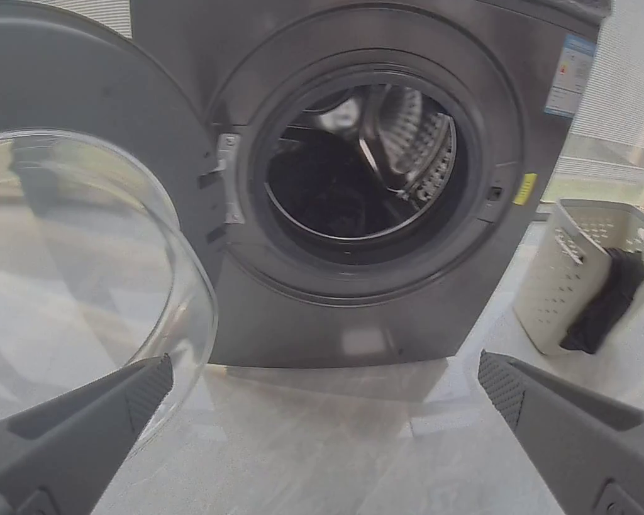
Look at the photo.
Operator: Looking at this photo, is pixel 426,466 farther from the camera than pixel 229,256?
A. No B. Yes
Robot: B.
Operator: Looking at this photo, is pixel 352,266 farther from the camera than pixel 317,400?
A. No B. Yes
Robot: A.
Operator: Looking at this photo, is pixel 216,66 farther from the camera than pixel 276,429?
A. No B. Yes
Robot: A.
